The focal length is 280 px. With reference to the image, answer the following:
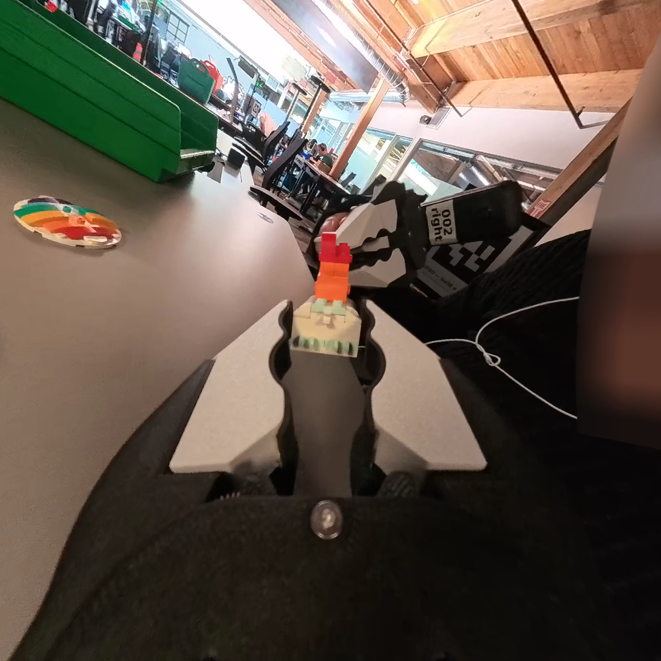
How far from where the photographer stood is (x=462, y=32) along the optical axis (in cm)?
355.5

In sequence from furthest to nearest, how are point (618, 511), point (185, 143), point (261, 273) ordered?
point (185, 143) → point (261, 273) → point (618, 511)

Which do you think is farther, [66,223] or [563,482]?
[66,223]

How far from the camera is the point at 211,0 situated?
14.616 ft

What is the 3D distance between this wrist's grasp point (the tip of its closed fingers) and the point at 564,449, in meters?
0.202

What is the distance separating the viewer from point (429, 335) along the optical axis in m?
0.407

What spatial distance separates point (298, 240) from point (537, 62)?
3738 mm

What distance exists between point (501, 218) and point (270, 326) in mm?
224

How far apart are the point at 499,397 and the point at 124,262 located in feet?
1.124

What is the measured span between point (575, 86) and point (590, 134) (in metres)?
0.727

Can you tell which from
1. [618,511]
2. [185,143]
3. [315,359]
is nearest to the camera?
[618,511]

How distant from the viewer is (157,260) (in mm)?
260

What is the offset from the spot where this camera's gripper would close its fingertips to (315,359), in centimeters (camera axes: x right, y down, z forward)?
(-1.5, 4.4, 13.0)

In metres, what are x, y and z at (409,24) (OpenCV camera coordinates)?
(1.236, -4.810, 4.356)

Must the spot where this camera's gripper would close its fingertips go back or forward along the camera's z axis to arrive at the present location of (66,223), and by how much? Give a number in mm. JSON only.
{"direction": "forward", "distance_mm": 63}

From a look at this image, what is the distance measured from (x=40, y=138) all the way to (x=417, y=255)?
0.435 metres

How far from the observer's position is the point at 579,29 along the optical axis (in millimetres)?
2795

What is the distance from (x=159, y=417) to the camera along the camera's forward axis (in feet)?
0.240

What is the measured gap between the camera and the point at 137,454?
0.211ft

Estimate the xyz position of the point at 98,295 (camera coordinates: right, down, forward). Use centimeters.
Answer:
(-16.1, -2.4, 19.2)

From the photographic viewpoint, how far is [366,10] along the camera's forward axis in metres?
4.234

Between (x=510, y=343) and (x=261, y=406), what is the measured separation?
0.916 feet

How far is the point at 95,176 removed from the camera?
315mm

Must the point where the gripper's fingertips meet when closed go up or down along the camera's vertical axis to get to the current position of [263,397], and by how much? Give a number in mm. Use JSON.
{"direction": "down", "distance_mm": 34}

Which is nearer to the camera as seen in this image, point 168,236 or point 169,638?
point 169,638

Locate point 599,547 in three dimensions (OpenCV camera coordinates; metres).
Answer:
(0.159, 0.129, 0.164)

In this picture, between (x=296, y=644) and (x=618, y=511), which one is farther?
(x=618, y=511)
